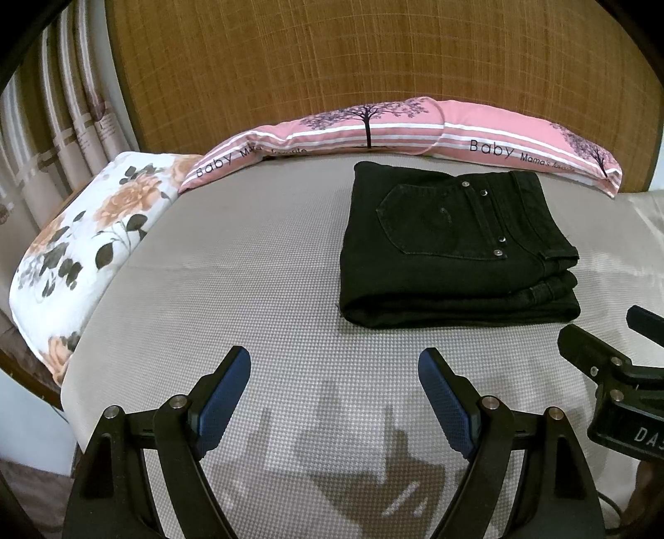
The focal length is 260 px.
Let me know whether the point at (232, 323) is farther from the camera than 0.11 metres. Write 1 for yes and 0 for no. 1
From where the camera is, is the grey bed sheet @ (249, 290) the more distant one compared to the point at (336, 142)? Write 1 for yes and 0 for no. 0
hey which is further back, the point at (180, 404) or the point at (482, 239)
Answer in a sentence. That would be the point at (482, 239).
